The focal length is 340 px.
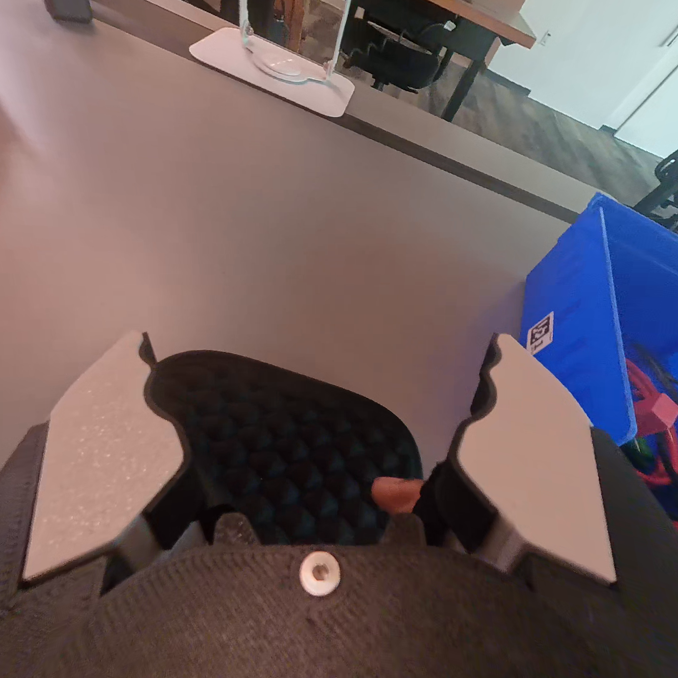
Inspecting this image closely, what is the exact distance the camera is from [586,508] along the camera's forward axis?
0.216 feet

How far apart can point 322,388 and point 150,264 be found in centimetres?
16.2

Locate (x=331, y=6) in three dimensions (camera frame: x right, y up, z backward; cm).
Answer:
(-9.2, 344.2, -353.6)

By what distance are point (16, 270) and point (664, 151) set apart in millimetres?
5901

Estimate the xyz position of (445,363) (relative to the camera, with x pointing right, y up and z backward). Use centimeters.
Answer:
(9.0, -2.2, -29.2)

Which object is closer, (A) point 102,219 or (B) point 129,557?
(B) point 129,557

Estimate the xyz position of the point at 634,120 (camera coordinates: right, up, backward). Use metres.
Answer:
(3.239, 2.395, -3.935)

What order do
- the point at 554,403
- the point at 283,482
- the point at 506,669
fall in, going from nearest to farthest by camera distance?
the point at 506,669 → the point at 554,403 → the point at 283,482

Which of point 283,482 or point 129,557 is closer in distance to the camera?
point 129,557

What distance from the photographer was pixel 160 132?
0.34 m

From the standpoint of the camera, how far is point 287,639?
43 mm

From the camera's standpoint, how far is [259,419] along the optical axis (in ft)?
0.63

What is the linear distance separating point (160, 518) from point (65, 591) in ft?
0.05

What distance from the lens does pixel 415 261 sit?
360mm

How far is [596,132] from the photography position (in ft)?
12.98

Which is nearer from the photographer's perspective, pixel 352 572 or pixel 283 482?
pixel 352 572

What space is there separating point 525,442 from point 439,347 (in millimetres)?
228

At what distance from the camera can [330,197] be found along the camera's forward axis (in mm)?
375

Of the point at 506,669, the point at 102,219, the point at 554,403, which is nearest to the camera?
the point at 506,669

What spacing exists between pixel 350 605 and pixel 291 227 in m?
0.32

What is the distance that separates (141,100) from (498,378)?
461 millimetres

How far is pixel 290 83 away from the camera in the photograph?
1.626 ft

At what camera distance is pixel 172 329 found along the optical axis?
22.6 centimetres
